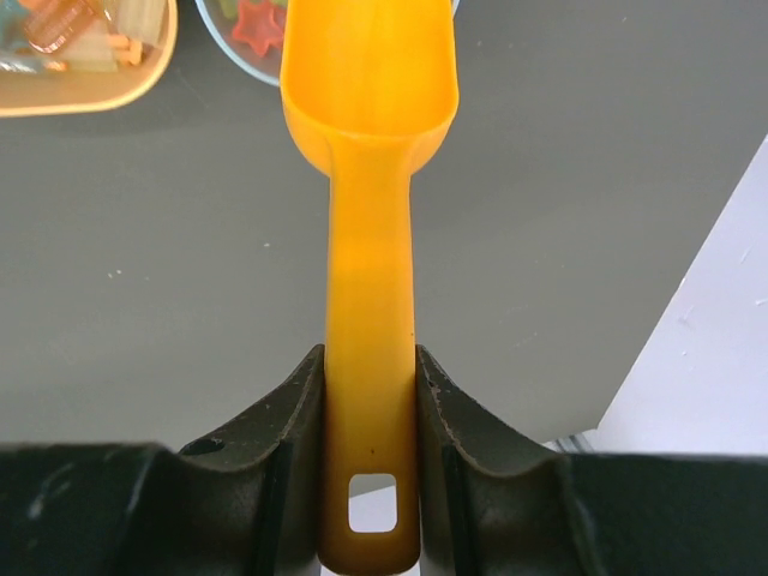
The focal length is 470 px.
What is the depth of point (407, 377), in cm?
11.2
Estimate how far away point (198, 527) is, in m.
0.044
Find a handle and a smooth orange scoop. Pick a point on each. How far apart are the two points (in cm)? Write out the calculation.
Handle: at (369, 339), depth ≈ 11.1 cm
Smooth orange scoop: at (369, 84), depth ≈ 12.3 cm
Gap in the image plane ≈ 6.6 cm
Depth gap = 12.3 − 11.1 = 1.2 cm
Distance = √(gap in the image plane² + depth gap²) = √(6.6² + 1.2²) = 6.7 cm
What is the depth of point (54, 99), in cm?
17.2
